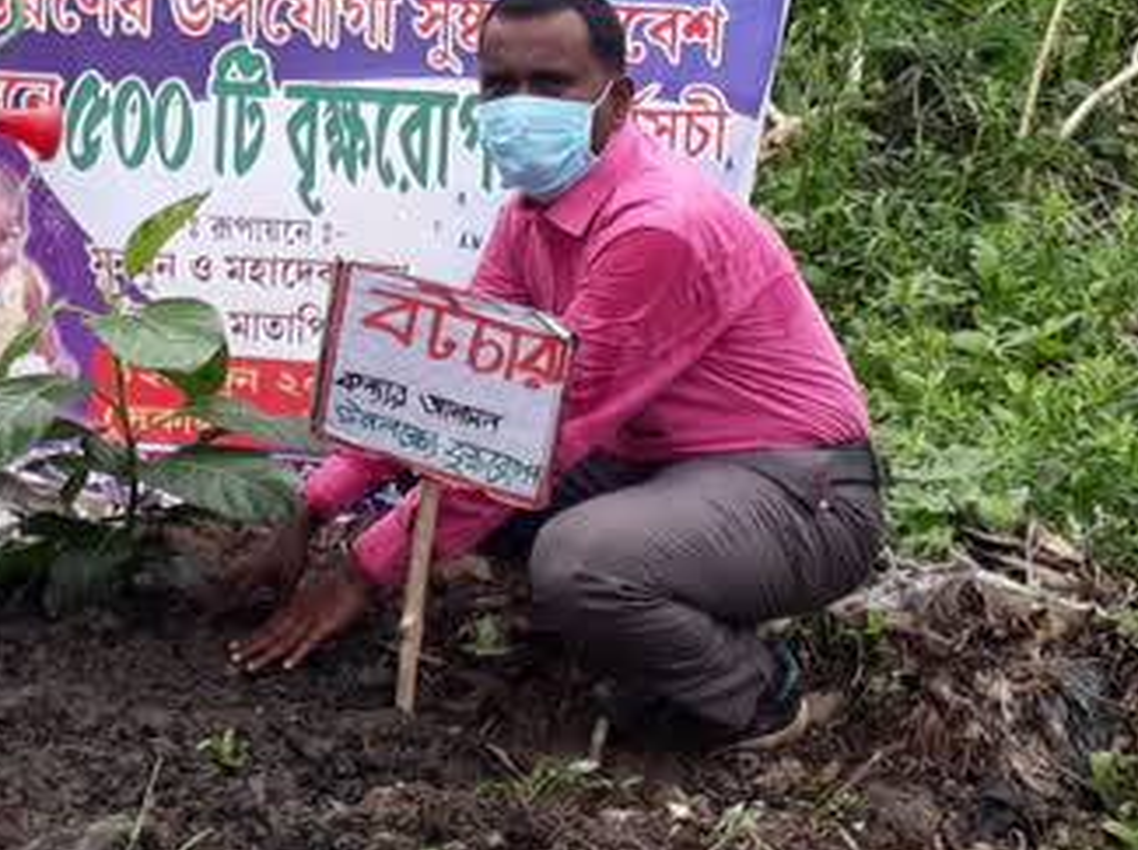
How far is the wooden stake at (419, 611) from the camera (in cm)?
325.6
